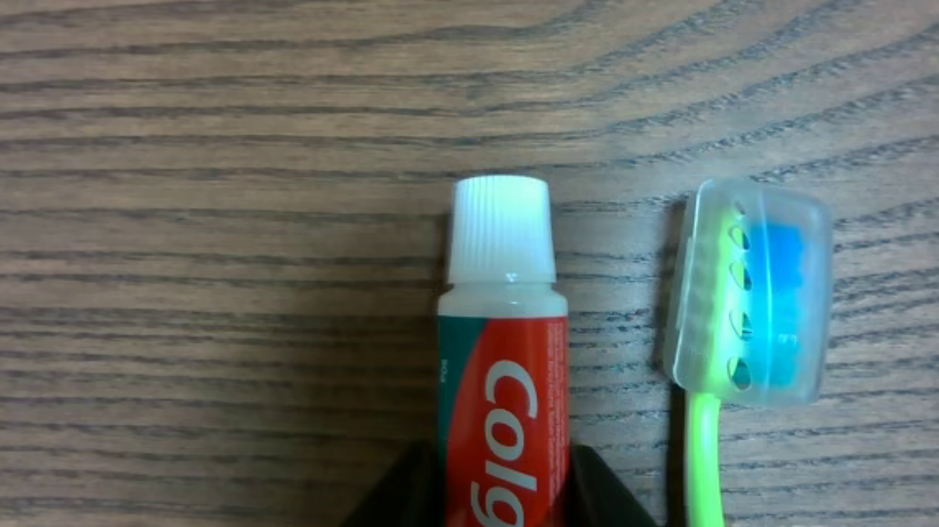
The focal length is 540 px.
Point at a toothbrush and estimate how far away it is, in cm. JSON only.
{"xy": [746, 332], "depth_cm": 8.5}
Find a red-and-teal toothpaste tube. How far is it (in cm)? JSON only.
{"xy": [501, 309], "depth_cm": 7.9}
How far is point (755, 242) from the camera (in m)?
0.086
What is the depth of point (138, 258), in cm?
10.9
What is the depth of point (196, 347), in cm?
10.6
